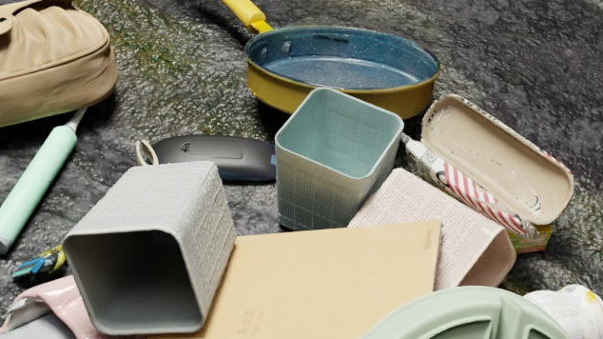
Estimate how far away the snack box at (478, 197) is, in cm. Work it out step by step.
Edges: (406, 151), (547, 243)
Physical size ≈ 16.1 cm
Size in the image = √((547 − 406)² + (243 − 151)²) = 168 px
Focal length ≈ 870 px
Depth = focal length × physical size / size in the image = 870 × 16.1 / 168 = 83.4 cm
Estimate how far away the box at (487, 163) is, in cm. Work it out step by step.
Edges: (425, 111), (558, 217)
Physical size ≈ 15.3 cm
Size in the image = √((558 − 425)² + (217 − 111)²) = 170 px
Depth = focal length × physical size / size in the image = 870 × 15.3 / 170 = 78.3 cm
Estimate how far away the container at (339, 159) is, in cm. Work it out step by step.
Edges: (331, 88), (331, 228)
Physical size ≈ 12.5 cm
Size in the image = 228 − 88 = 140 px
Depth = focal length × physical size / size in the image = 870 × 12.5 / 140 = 77.7 cm
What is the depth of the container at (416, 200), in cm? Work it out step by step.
Edges: (376, 190), (501, 282)
Physical size ≈ 13.0 cm
Size in the image = √((501 − 376)² + (282 − 190)²) = 155 px
Depth = focal length × physical size / size in the image = 870 × 13.0 / 155 = 73.0 cm
